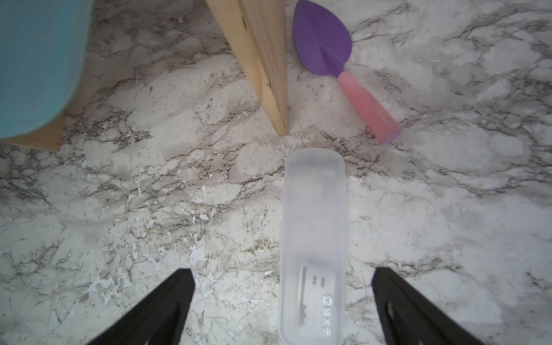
Input: What would the pink handle at (372,113) measure tip to tip?
Output: 10.3cm
Input: Quick one: depth of the pink handle at (372,113)?
Output: 22.1cm
